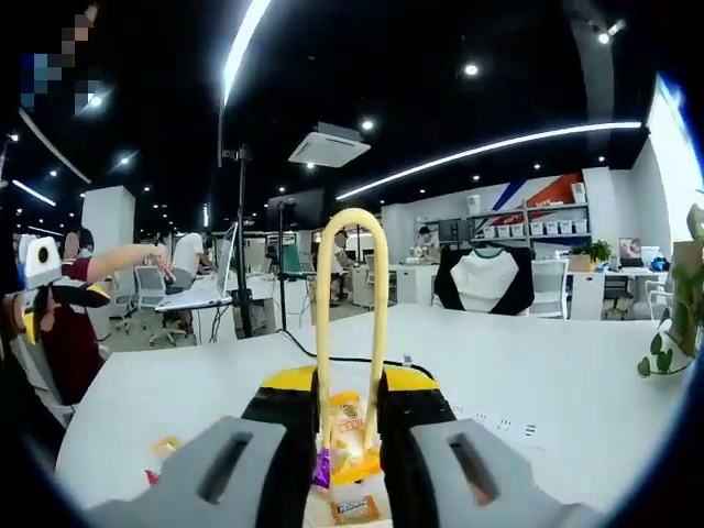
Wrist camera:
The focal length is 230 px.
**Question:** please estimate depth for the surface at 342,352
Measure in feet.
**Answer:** Along the camera's viewing axis, the surface at 342,352 is 1.8 ft out.

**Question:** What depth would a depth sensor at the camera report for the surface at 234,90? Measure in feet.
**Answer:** Measured from the camera, the surface at 234,90 is 5.9 ft away.

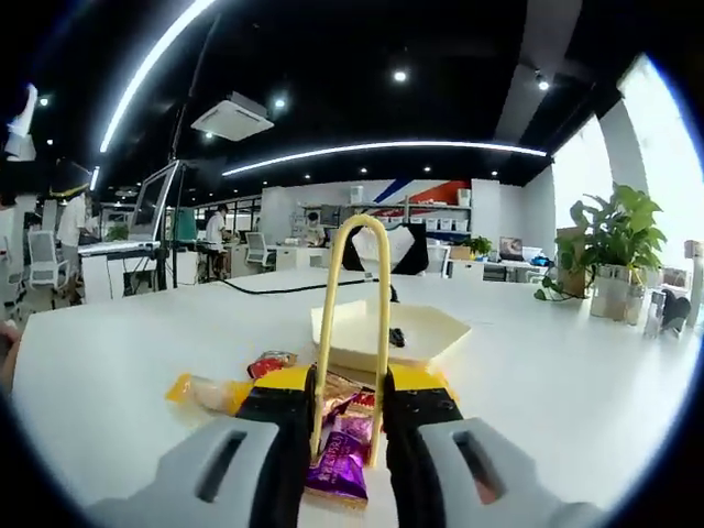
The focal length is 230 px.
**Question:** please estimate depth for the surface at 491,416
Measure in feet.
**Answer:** Along the camera's viewing axis, the surface at 491,416 is 0.4 ft out.

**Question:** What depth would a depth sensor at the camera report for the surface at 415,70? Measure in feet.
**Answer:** Measured from the camera, the surface at 415,70 is 6.3 ft away.

